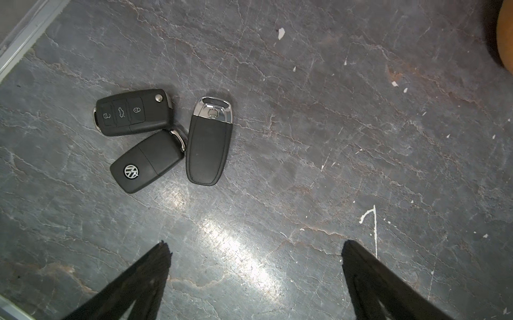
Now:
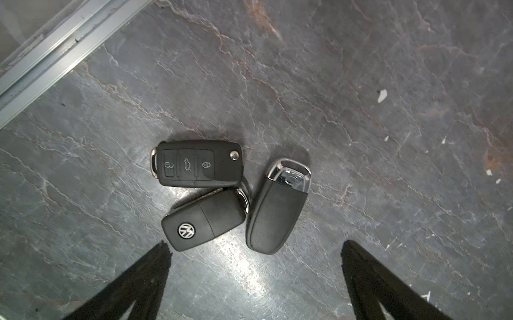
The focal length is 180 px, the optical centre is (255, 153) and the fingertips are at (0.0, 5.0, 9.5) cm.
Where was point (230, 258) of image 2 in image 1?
[182, 200]
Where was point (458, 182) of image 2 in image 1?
[369, 96]
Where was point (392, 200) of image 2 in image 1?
[315, 122]
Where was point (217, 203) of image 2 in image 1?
[153, 143]
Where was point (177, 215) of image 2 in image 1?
[120, 159]
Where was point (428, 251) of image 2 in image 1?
[361, 166]
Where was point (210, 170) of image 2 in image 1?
[141, 114]
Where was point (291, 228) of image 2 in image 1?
[225, 157]
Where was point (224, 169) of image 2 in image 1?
[153, 111]
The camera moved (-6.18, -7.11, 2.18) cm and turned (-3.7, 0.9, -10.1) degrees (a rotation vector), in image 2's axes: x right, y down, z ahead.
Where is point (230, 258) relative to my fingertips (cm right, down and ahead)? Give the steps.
Match in image 1: (182, 200)
Lens distortion: small
Without the rotation = (182, 200) rotated by (3.7, -0.9, 10.1) degrees = (174, 174)
Shift in y = 174 − 258 = -84 px
Pixels from centre = 174 − 153 = 21 px
Depth = (focal length × move down − pixels from centre × move ahead) ÷ shift = (180 × (-7.11) − 21 × 2.18) ÷ (-84) = (-1279.8 − 45.78) ÷ (-84) = -1325.58 ÷ (-84) = 15.8 cm
Right of the camera ≈ -2.2 cm
Down from the camera ≈ 8.7 cm
From the fingertips = (right, down, depth) − fingertips = (-2.2, 8.7, 15.8) − (0.0, 5.0, 9.5) = (-2.2, 3.7, 6.3) cm
Between the fingers? no
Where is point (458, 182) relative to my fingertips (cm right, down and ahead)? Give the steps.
Match in image 1: (369, 96)
Lens distortion: small
Without the rotation = (369, 96) rotated by (3.7, -0.9, 10.1) degrees = (376, 105)
Shift in x = 376 − 458 = -82 px
Pixels from centre = 376 − 255 = 121 px
Depth = (focal length × move right − pixels from centre × move ahead) ÷ shift = (180 × (-6.18) − 121 × 2.18) ÷ (-82) = (-1112.4 − 263.78) ÷ (-82) = -1376.18 ÷ (-82) = 16.8 cm
Right of the camera ≈ 19.0 cm
Down from the camera ≈ 2.5 cm
From the fingertips = (right, down, depth) − fingertips = (19.0, 2.5, 16.8) − (0.0, 5.0, 9.5) = (19.0, -2.5, 7.3) cm
Between the fingers? no
